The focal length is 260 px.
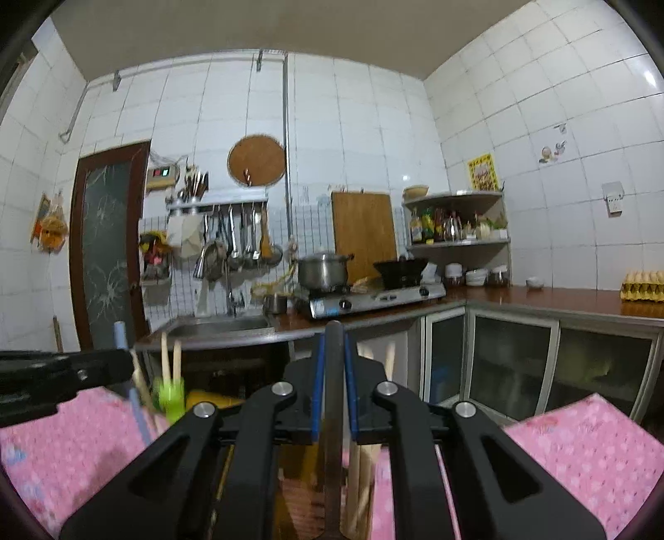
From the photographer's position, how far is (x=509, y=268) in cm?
144.6

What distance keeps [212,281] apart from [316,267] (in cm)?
63.1

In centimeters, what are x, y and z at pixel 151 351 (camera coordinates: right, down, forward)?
(-67.9, 29.5, 74.9)

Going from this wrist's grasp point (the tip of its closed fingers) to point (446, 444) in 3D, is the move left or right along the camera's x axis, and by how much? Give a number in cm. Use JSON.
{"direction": "right", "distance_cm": 3.6}

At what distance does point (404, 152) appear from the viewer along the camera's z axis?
1785 millimetres

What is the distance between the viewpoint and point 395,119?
5.813 feet

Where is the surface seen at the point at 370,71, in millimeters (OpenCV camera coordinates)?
(332, -1764, 1708)

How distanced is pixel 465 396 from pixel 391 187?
1.463 m

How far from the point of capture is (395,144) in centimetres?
175.9

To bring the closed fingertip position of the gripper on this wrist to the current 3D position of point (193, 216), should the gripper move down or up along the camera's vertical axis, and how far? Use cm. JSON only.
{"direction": "up", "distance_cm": 33.9}

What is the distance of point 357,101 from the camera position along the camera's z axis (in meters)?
1.660

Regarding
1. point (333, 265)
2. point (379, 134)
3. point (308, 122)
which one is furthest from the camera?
point (379, 134)

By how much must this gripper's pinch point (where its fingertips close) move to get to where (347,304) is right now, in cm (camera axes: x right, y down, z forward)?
(6.0, 9.6, 93.0)

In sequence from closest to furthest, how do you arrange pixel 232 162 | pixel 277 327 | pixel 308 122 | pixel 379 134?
pixel 277 327, pixel 232 162, pixel 308 122, pixel 379 134

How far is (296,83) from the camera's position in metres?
1.498

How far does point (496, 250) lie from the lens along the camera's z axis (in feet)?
5.019

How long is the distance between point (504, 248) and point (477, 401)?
1.018 meters

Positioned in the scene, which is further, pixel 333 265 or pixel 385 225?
pixel 385 225

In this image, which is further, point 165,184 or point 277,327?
point 165,184

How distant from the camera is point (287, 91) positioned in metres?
1.475

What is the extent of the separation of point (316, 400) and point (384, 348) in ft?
3.631

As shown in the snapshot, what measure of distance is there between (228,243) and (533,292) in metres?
1.711

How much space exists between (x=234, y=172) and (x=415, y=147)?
140.7cm

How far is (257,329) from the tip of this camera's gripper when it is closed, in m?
0.916

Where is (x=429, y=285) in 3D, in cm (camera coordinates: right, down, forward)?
(48.5, 6.6, 122.2)

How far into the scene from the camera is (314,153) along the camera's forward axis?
1.547 m

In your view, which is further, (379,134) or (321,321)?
(379,134)
